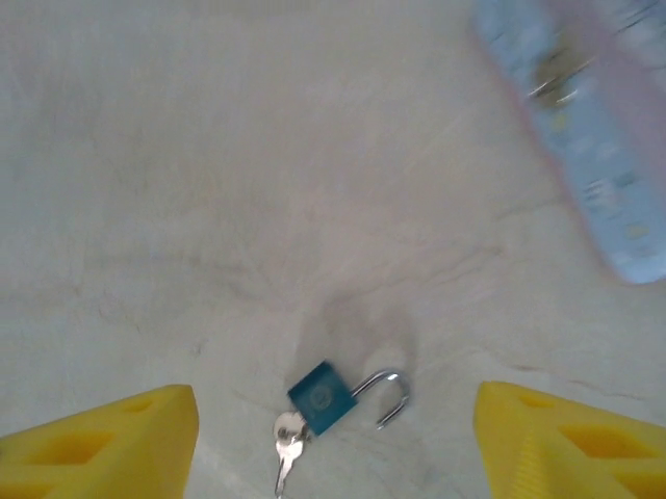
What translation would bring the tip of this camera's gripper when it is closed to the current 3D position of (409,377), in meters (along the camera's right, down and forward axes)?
(0.036, 0.024, 0.096)

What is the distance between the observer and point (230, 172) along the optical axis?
9.49 inches

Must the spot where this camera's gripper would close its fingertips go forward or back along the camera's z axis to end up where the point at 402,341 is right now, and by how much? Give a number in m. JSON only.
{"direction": "forward", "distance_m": 0.101}

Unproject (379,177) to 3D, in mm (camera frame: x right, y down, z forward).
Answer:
(27, -40, 219)

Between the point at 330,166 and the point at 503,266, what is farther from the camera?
the point at 330,166

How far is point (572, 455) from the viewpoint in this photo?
0.06 meters

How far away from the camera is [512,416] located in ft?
0.25

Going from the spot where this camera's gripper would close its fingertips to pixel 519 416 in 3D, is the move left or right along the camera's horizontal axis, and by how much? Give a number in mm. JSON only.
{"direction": "right", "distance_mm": 33}

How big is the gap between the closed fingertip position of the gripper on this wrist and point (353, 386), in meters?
0.10

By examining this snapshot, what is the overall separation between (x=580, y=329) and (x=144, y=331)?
21.8 cm

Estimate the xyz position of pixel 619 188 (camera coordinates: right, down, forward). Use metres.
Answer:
(0.108, -0.023, 0.149)

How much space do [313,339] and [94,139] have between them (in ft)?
0.67

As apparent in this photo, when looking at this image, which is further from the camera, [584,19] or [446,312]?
[446,312]

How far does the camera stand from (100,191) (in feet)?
0.85

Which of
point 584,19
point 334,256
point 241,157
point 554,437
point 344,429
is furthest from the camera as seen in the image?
point 241,157

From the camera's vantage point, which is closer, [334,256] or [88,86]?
[334,256]

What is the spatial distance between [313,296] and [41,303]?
17.1 cm

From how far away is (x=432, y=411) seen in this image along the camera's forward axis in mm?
183

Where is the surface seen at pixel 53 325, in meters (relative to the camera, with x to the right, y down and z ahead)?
(-0.162, 0.044, 0.239)

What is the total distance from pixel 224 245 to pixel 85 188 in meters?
0.11

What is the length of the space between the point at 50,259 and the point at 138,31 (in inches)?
6.75

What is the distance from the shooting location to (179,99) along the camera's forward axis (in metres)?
0.27

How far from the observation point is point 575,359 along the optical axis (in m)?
0.18

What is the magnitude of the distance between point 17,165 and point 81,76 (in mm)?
78

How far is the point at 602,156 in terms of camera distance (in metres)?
0.15

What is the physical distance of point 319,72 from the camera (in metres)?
0.25

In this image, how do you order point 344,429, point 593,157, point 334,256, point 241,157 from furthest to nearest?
point 241,157 > point 334,256 > point 344,429 > point 593,157
